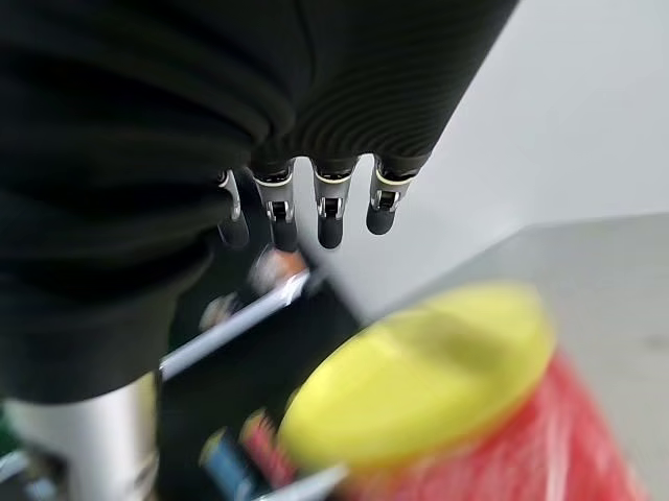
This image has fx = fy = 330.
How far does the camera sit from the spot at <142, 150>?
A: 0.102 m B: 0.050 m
B: 0.050 m
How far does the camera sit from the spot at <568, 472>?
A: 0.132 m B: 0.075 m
A: 0.132 m
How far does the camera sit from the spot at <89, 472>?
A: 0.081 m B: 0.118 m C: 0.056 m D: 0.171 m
A: 0.081 m
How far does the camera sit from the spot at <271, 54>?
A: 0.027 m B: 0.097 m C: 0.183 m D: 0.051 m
D: 0.051 m
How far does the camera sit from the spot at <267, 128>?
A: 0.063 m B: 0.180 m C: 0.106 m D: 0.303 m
A: 0.063 m
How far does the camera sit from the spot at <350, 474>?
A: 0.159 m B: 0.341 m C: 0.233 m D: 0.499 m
A: 0.159 m
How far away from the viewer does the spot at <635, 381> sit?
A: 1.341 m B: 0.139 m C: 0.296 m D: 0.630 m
C: 0.296 m
